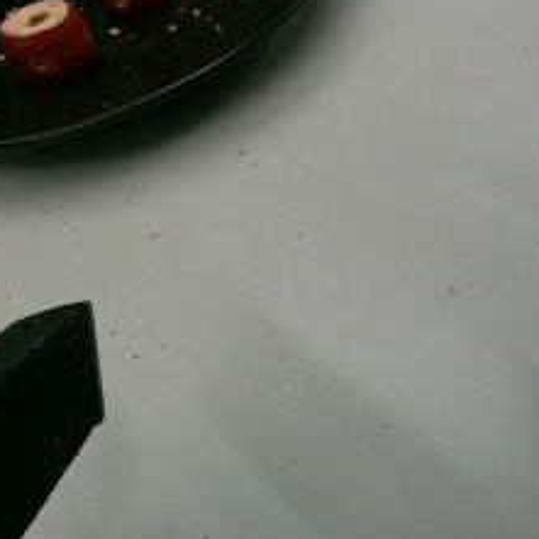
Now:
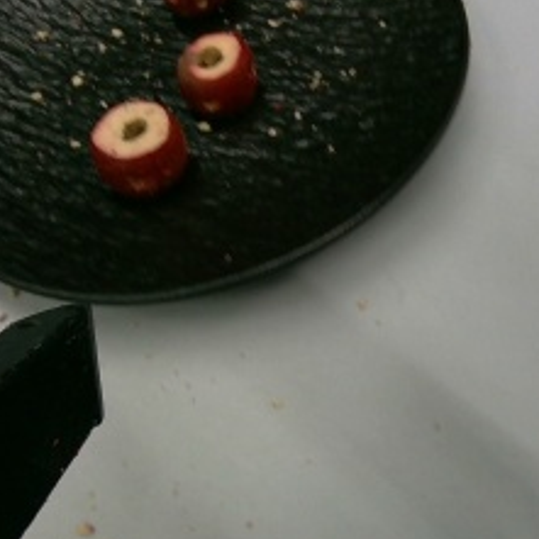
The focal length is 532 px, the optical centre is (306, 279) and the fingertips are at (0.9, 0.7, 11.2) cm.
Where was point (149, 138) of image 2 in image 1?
[48, 21]
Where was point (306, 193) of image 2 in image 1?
[191, 58]
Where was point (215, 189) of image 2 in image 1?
[115, 73]
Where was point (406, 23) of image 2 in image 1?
out of view
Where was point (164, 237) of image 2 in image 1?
[61, 106]
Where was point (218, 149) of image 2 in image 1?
[124, 47]
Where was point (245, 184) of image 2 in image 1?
[141, 65]
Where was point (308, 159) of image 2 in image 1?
[199, 39]
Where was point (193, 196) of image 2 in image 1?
[94, 79]
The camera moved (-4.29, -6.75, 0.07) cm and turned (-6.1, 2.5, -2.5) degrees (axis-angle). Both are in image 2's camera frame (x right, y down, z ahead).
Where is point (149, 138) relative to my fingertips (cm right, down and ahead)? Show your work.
Same point in image 1: (48, 21)
Lens distortion: small
With the camera's turn undone = (48, 21) rotated by (6.1, -2.5, 2.5) degrees = (15, -73)
Shift in y = -73 - 138 = -211 px
Pixels from centre = -73 - 279 = -352 px
Depth = (focal length * move down - pixels from centre * move ahead) / shift = (532 * (-6.75) - (-352) * 0.07) / (-211) = (-3591 - (-24.64)) / (-211) = -3566.36 / (-211) = 16.9 cm
Right of the camera = (x - centre x) * depth / focal length = (149 - 306) * 16.9 / 532 = -5.0 cm
Down from the camera = (y - centre y) * depth / focal length = (138 - 279) * 16.9 / 532 = -4.5 cm
From the fingertips = (right, down, depth) - fingertips = (-5.0, -4.5, 16.9) - (0.9, 0.7, 11.2) = (-5.9, -5.2, 5.7) cm
Between the fingers? no
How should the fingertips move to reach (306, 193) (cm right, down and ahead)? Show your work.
Same point in image 1: (191, 58)
Lens distortion: small
With the camera's turn undone = (191, 58) rotated by (6.1, -2.5, 2.5) degrees = (171, -20)
Shift in y = -20 - 193 = -213 px
Pixels from centre = -20 - 279 = -299 px
Depth = (focal length * move down - pixels from centre * move ahead) / shift = (532 * (-6.75) - (-299) * 0.07) / (-213) = (-3591 - (-20.93)) / (-213) = -3570.07 / (-213) = 16.8 cm
Right of the camera = (x - centre x) * depth / focal length = (306 - 306) * 16.8 / 532 = 0.0 cm
Down from the camera = (y - centre y) * depth / focal length = (193 - 279) * 16.8 / 532 = -2.7 cm
From the fingertips = (right, down, depth) - fingertips = (0.0, -2.7, 16.8) - (0.9, 0.7, 11.2) = (-0.9, -3.4, 5.6) cm
Between the fingers? no
